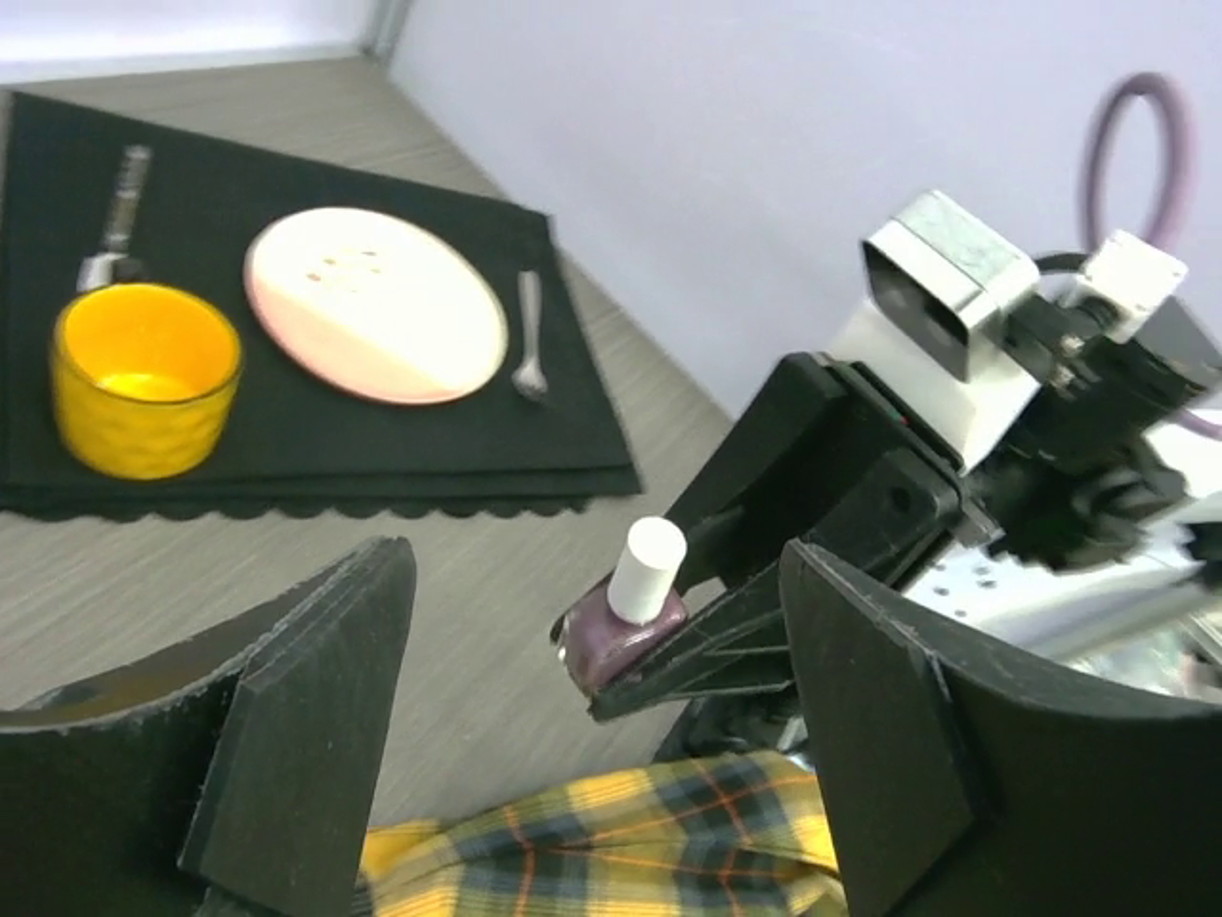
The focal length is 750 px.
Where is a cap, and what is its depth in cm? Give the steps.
Pixel: (655, 549)
Opposite edges: (619, 559), (672, 581)
Size in the image = sqrt((672 - 619)^2 + (581 - 559)^2) = 57 px
Actual size ≈ 1.5 cm
Distance = focal length * actual size / size in the image = 750 * 1.5 / 57 = 19.7 cm
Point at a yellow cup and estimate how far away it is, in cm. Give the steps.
Pixel: (146, 362)
Opposite edges: (147, 283), (147, 478)
Size in the image = 478 - 283 = 195 px
Actual size ≈ 11.3 cm
Distance = focal length * actual size / size in the image = 750 * 11.3 / 195 = 43.5 cm
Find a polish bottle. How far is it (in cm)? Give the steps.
Pixel: (631, 612)
Opposite edges: (597, 584), (666, 636)
Size in the image = sqrt((666 - 597)^2 + (636 - 584)^2) = 86 px
Actual size ≈ 2.5 cm
Distance = focal length * actual size / size in the image = 750 * 2.5 / 86 = 21.8 cm
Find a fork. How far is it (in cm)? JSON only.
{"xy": [527, 377], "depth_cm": 66.4}
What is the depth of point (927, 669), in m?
0.082
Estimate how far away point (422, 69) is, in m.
0.858
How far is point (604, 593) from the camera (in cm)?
21.7
